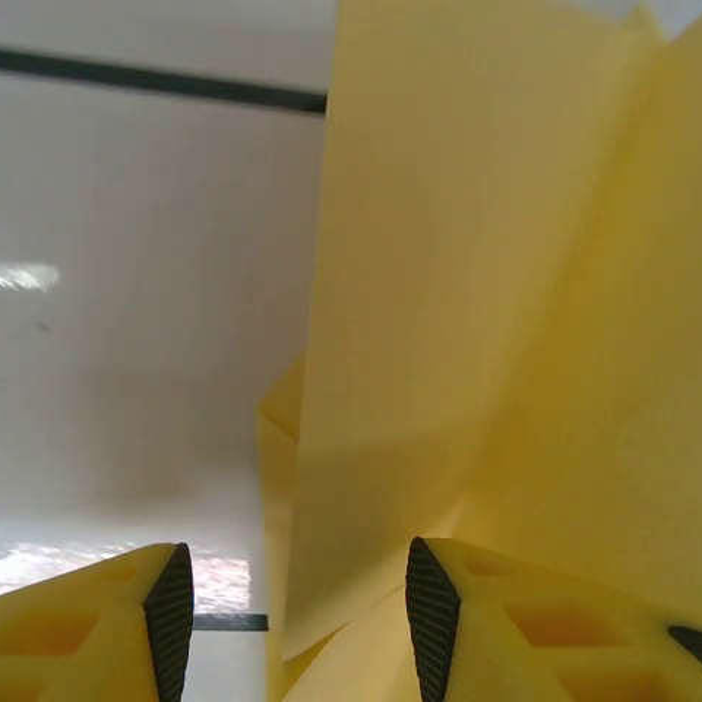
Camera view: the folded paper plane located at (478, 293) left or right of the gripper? Going by the photo, right.
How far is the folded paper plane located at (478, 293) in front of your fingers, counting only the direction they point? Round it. Approximately 3 centimeters.
